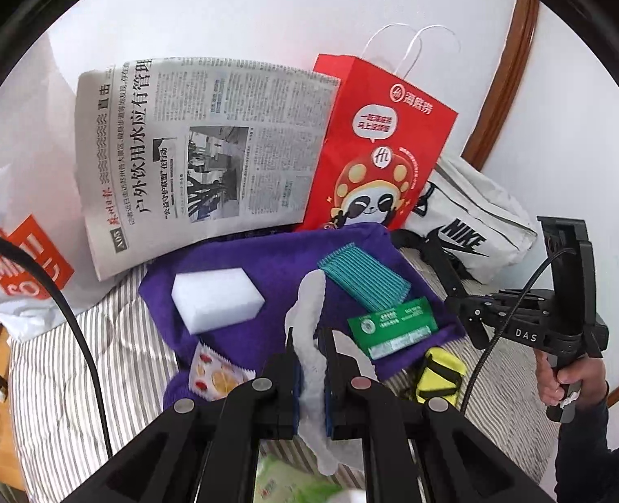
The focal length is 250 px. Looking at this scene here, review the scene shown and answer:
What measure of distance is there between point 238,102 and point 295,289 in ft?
0.737

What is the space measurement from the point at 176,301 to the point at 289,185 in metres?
0.185

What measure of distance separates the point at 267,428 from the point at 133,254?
19.6 centimetres

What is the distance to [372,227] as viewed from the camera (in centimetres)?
40.2

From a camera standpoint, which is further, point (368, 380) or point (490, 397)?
point (490, 397)

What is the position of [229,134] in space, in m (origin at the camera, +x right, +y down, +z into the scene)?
(-0.080, -0.120, 0.225)

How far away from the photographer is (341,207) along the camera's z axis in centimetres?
36.3

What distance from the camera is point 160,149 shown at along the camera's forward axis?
0.195 meters

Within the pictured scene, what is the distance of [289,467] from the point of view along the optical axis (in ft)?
0.466

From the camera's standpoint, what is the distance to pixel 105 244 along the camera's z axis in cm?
15.7

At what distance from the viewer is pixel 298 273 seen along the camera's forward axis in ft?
1.077

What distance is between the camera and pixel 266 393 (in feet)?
0.228

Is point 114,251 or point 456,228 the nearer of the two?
point 114,251

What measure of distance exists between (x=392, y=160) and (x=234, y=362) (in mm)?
339

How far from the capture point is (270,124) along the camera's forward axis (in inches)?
9.44

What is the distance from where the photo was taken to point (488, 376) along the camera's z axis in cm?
27.9

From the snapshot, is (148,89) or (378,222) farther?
(378,222)

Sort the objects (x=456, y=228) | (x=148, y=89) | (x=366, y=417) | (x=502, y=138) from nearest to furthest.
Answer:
(x=366, y=417), (x=148, y=89), (x=456, y=228), (x=502, y=138)

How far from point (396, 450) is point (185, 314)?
8.03 inches

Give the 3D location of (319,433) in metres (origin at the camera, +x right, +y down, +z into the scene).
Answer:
(0.004, 0.065, 0.072)

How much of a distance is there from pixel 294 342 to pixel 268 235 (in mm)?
233

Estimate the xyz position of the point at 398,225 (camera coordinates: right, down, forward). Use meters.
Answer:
(0.173, -0.052, 0.464)

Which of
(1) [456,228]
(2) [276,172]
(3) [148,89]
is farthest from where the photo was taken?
(1) [456,228]
